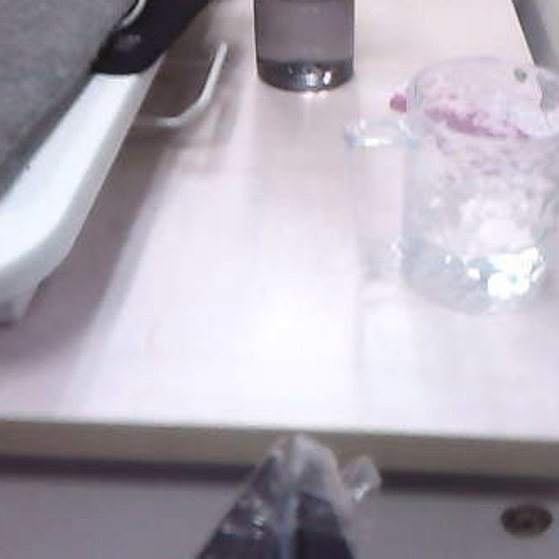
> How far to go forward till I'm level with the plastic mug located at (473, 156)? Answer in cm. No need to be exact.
~21 cm.
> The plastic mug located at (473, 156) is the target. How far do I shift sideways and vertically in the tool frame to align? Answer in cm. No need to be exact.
Right by 5 cm, down by 7 cm.
